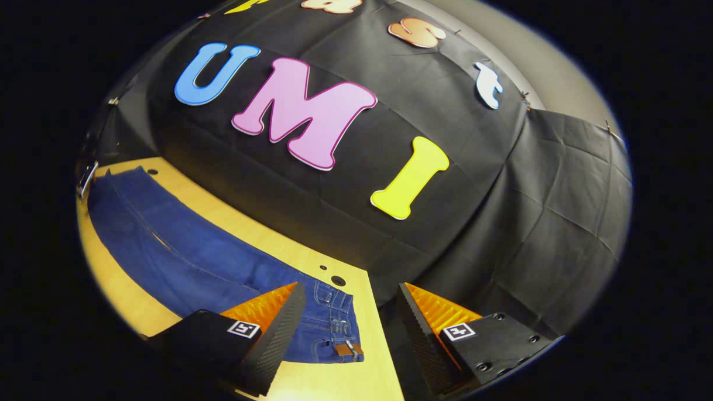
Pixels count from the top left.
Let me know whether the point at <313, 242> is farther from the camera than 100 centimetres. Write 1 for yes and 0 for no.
0
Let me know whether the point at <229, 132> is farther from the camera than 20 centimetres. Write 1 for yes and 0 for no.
1
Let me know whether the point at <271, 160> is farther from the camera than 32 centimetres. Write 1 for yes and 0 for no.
1
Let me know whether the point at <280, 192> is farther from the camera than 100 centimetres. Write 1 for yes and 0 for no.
0
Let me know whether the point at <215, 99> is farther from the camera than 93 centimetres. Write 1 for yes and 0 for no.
0
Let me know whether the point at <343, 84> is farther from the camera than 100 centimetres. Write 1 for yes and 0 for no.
0
